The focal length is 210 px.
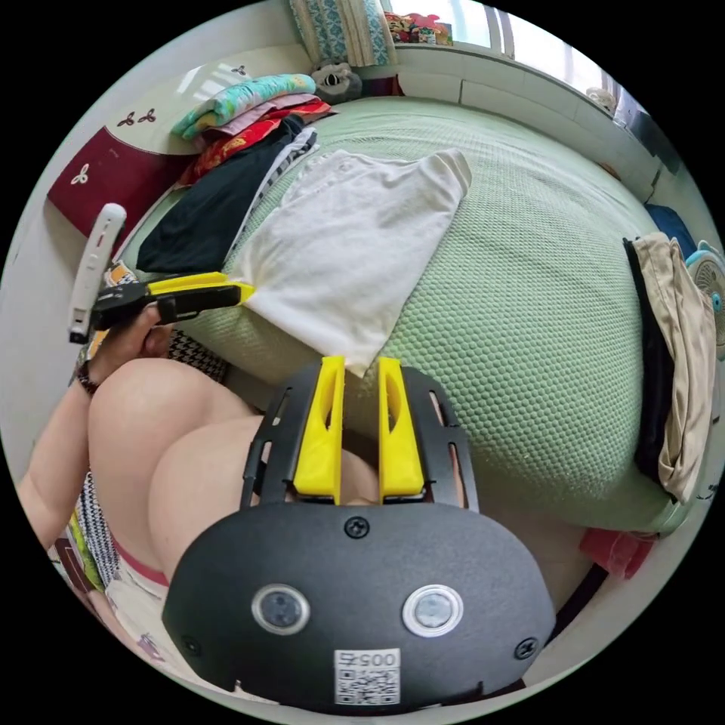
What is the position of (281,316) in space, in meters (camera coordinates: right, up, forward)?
(-0.090, 0.054, 0.212)

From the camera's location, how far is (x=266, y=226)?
24.4cm

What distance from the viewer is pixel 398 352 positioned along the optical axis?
0.186 m

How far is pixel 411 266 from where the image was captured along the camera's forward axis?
200 mm

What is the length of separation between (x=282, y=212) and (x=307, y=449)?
1.056 feet

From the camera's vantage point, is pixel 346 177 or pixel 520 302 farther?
pixel 346 177

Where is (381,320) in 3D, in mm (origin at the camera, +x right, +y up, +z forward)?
(15, 43, 192)

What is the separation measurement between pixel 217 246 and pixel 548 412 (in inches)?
18.92

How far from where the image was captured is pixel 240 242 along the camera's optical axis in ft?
0.911

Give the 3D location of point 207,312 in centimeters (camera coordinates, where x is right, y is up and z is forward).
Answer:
(-24.0, 8.4, 26.2)

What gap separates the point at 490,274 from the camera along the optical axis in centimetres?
18.8

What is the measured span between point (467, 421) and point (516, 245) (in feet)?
0.712

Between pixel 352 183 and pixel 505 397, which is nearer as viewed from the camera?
pixel 505 397

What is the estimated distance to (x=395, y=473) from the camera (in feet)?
0.212

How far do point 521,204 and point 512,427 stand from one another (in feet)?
1.062

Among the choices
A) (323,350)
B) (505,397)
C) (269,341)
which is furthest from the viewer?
(269,341)

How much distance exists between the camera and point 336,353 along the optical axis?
0.632 ft

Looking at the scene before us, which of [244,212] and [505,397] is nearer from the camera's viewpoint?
[505,397]

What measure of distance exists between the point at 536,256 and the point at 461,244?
0.324 ft

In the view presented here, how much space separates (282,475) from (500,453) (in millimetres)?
183

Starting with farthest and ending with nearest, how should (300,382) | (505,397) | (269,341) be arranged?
1. (269,341)
2. (505,397)
3. (300,382)

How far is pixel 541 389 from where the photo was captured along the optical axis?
0.498 feet

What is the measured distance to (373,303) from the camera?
196 millimetres
